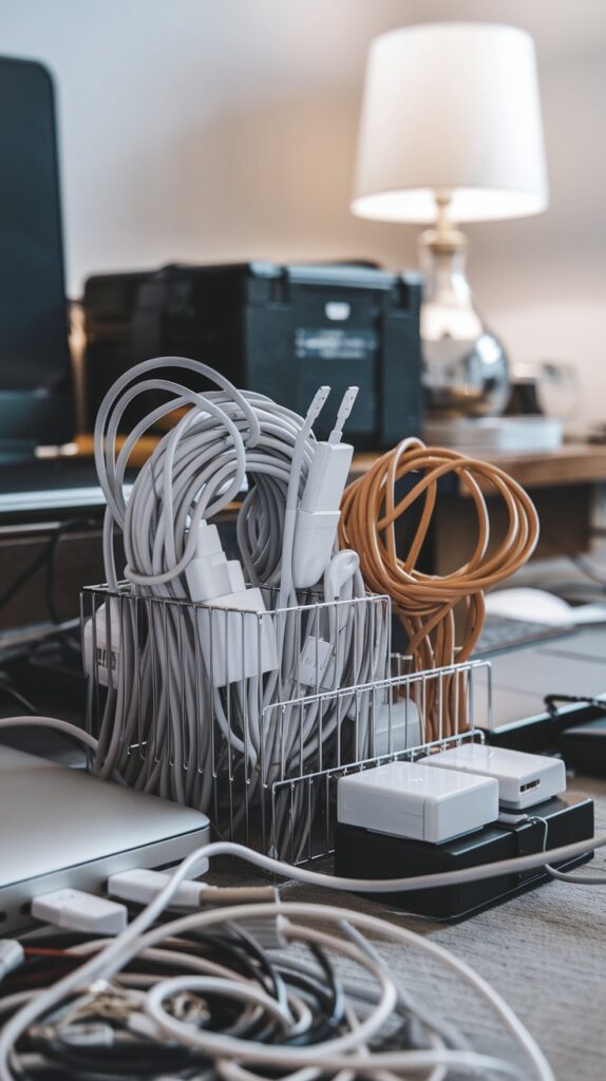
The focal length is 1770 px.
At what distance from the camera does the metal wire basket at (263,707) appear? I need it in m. Close to 0.841 m.
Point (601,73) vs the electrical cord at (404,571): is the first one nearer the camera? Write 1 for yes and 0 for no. 0
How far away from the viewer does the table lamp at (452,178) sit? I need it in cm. I'd estimate 230.8 cm.
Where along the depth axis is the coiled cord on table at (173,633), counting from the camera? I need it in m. It's 0.854 m away.
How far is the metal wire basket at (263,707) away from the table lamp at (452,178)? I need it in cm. Best guess: 158.1 cm.
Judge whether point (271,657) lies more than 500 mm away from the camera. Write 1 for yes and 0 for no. 1
